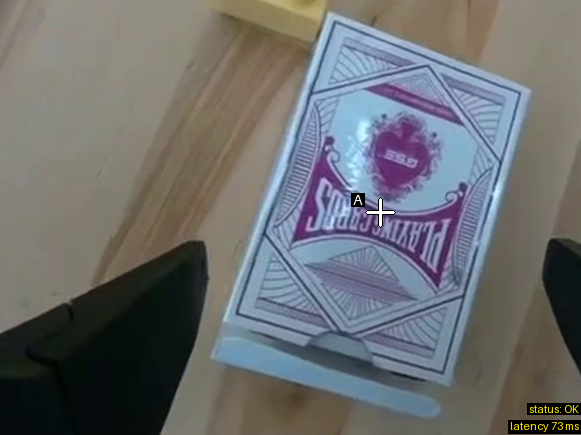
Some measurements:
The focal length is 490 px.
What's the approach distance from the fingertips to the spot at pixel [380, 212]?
2.7cm forward.

